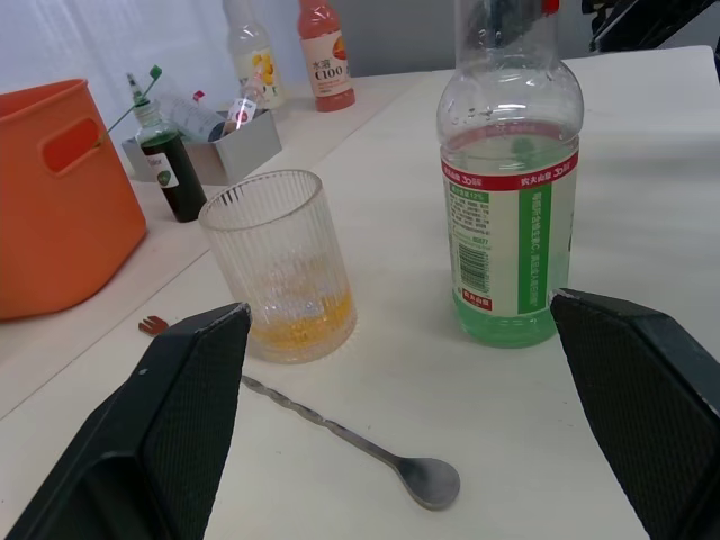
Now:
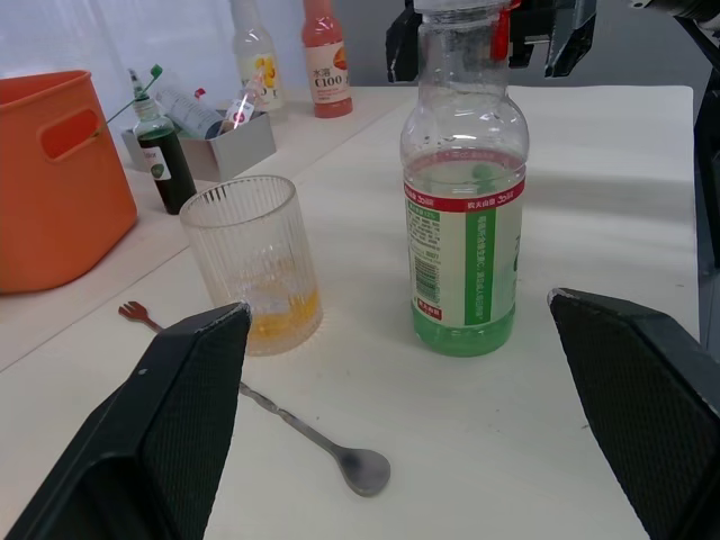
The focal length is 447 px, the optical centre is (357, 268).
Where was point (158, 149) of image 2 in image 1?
[163, 155]
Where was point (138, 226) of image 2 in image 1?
[149, 238]
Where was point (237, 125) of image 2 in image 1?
[241, 125]
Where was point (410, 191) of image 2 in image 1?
[451, 172]
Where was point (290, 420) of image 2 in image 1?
[340, 431]
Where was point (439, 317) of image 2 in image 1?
[489, 308]
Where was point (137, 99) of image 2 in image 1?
[137, 104]
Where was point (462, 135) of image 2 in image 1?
[510, 104]
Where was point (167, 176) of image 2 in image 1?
[174, 182]
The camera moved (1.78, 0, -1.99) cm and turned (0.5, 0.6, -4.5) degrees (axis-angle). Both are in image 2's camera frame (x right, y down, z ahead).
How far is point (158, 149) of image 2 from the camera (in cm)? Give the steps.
In image 1: (163, 155)
Lens distortion: small
Corrected for the turn = (163, 155) rotated by (-0.5, -0.6, 4.5) degrees = (167, 144)
Parallax in x = 167 − 158 = 9 px, too small to triangulate
Depth by eye ≈ 43.8 cm
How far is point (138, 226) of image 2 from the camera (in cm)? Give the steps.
In image 1: (149, 238)
Lens distortion: small
Corrected for the turn = (149, 238) rotated by (-0.5, -0.6, 4.5) degrees = (146, 225)
Parallax in x = 146 − 138 = 8 px, too small to triangulate
Depth by eye ≈ 46.8 cm
